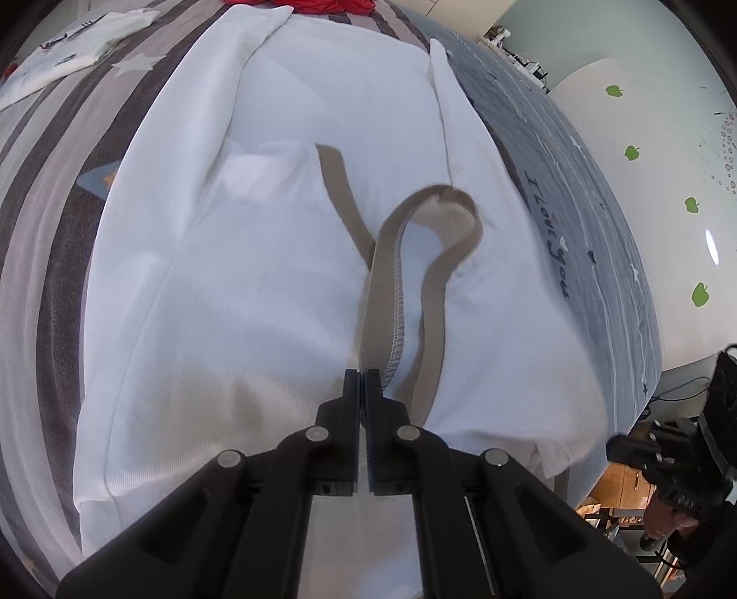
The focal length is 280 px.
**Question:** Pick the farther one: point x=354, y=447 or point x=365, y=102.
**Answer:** point x=365, y=102

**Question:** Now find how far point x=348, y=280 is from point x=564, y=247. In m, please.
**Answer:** 0.341

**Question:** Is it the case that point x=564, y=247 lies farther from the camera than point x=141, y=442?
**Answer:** yes

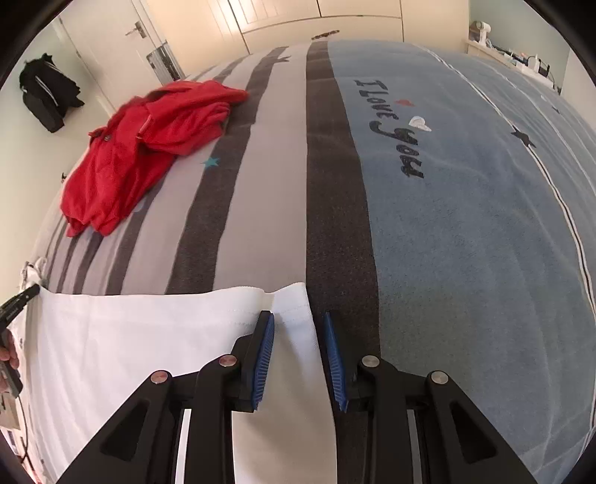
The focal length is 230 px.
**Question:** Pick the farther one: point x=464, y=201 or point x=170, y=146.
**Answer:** point x=170, y=146

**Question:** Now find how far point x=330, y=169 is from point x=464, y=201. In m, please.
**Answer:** 0.106

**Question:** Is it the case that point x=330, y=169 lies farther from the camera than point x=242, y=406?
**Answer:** yes

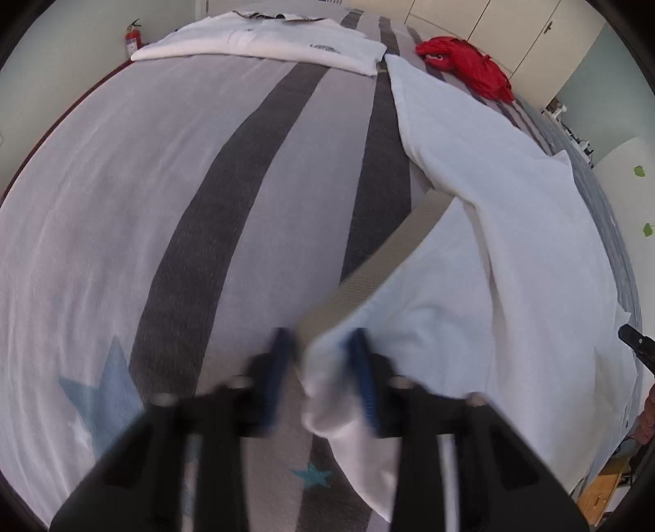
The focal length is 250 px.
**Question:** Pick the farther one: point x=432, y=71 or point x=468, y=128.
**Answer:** point x=432, y=71

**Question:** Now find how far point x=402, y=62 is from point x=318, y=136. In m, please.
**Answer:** 0.275

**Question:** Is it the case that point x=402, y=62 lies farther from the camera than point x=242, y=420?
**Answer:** yes

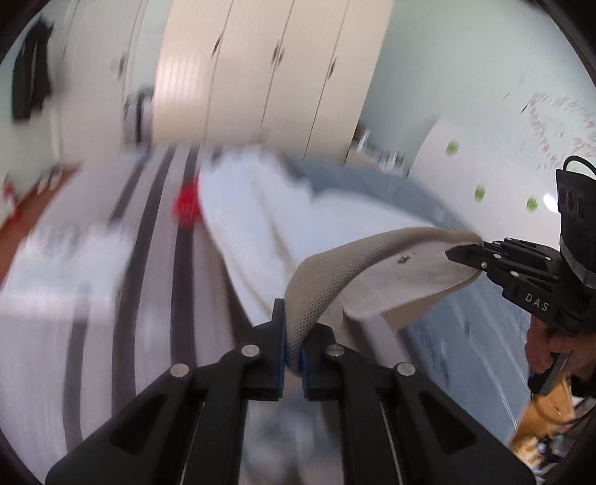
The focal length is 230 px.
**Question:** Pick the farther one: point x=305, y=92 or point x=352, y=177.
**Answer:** point x=305, y=92

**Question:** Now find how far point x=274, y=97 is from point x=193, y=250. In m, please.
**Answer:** 1.387

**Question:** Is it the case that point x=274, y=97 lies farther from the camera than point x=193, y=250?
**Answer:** yes

